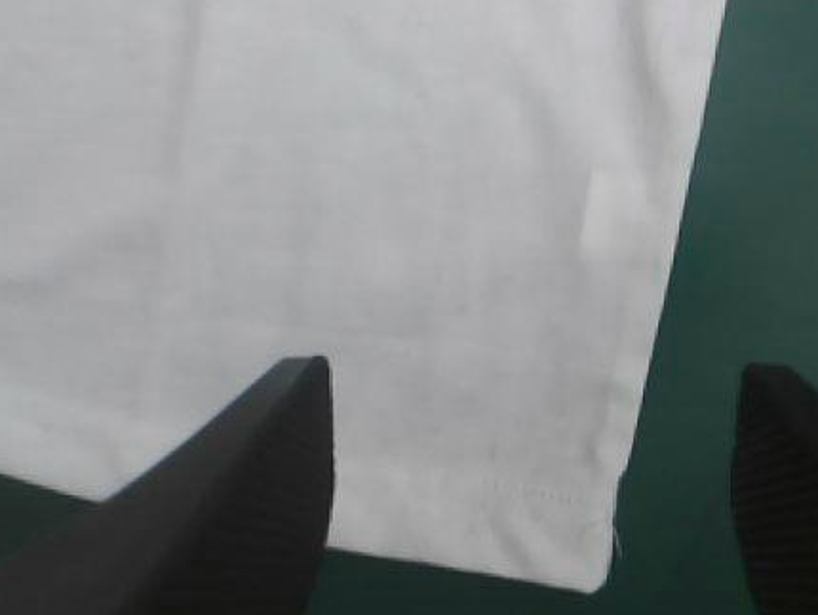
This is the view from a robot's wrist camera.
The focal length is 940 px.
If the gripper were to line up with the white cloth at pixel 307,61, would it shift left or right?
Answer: left
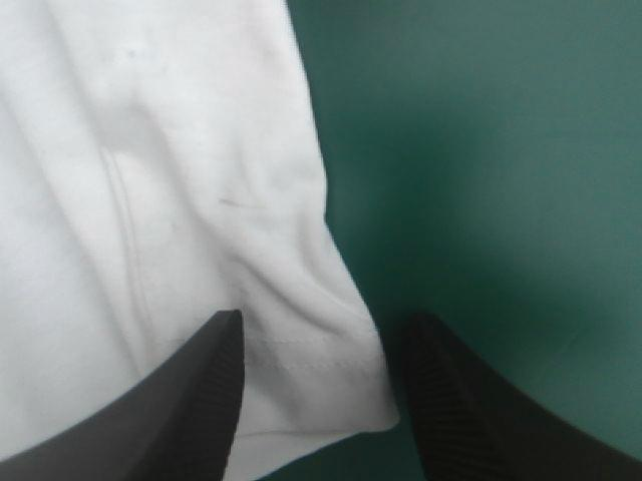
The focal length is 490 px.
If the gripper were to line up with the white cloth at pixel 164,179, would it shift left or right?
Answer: left
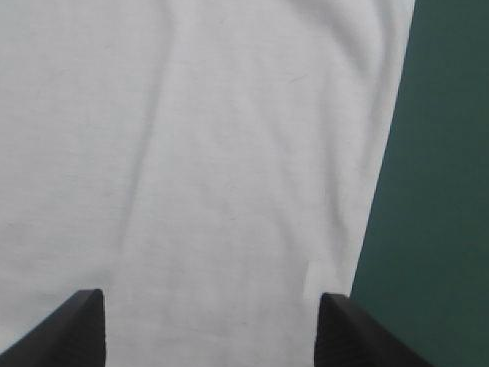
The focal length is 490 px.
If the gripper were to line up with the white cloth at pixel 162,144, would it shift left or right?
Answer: left
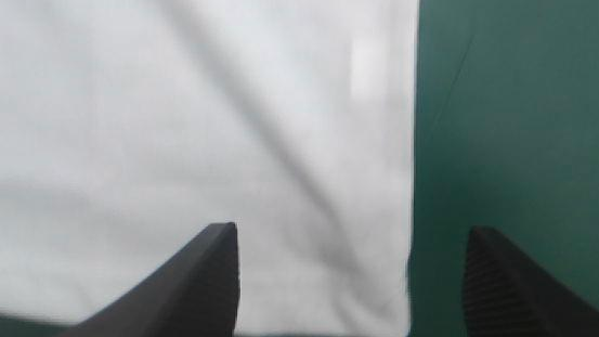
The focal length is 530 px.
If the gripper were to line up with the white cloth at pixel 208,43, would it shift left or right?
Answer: left
